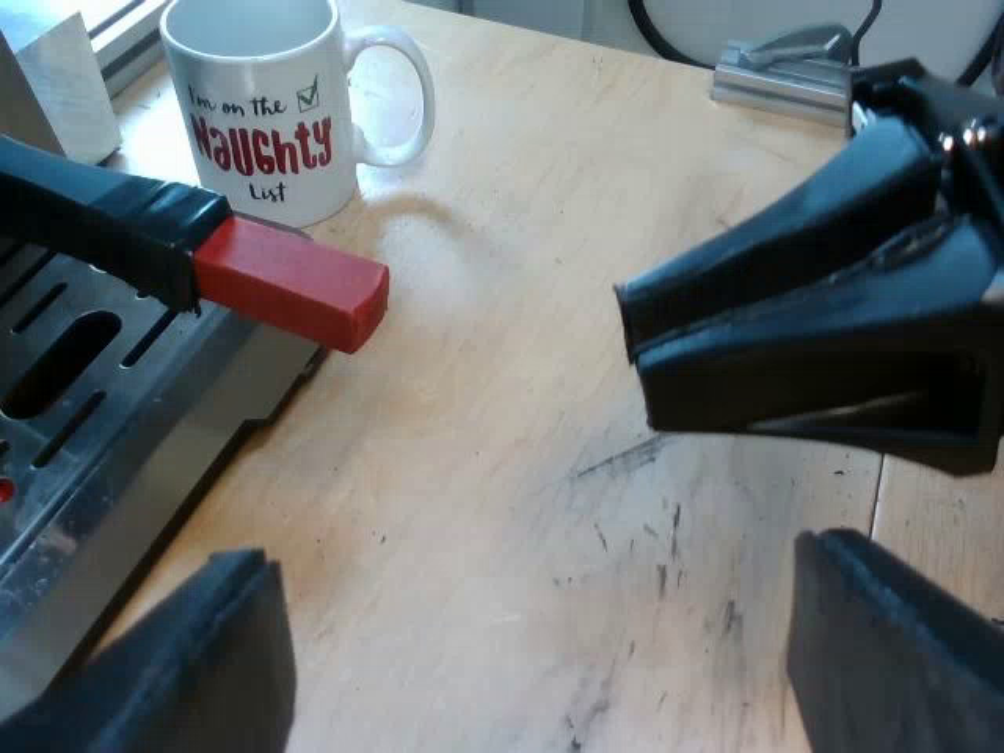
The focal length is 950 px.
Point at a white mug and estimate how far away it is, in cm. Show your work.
Position in the image: (259, 110)
Endpoints: (182, 114), (433, 114)
Size in the image = 433 − 182 = 251 px
True size ≈ 12.1 cm
Distance = focal length × true size ÷ size in the image = 950 × 12.1 ÷ 251 = 45.8 cm
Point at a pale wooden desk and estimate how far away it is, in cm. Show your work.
Position in the image: (471, 424)
Endpoints: (323, 366), (869, 512)
Size in the image = √((869 − 323)² + (512 − 366)²) = 565 px
True size ≈ 23.9 cm
Distance = focal length × true size ÷ size in the image = 950 × 23.9 ÷ 565 = 40.2 cm
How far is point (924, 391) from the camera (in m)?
0.20
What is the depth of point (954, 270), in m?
0.18
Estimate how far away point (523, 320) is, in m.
0.45
